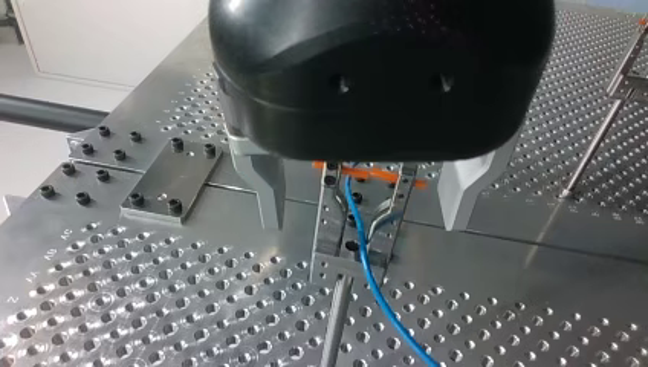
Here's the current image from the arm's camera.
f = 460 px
(1) distance camera point 463,331
No need to be exact. Don't use digits.
Solution: twelve inches
(2) I'm checking: point 245,324 further than 6 inches from the camera?
Solution: yes
(3) How much distance separates the camera from point 541,298? No need to be exact. Don't use digits.
Solution: fourteen inches
(4) camera distance: point 101,66 less than point 518,350?
Solution: no
(5) Is point 543,120 out past 40 inches from the camera?
Solution: no
(6) What's the as-the-crow-flies distance from point 101,66 to point 463,331? No need to be exact. Don't use digits.
Solution: seventy-one inches
(7) Say the depth of point 558,176. No need to be exact. Don't use digits.
Solution: eighteen inches
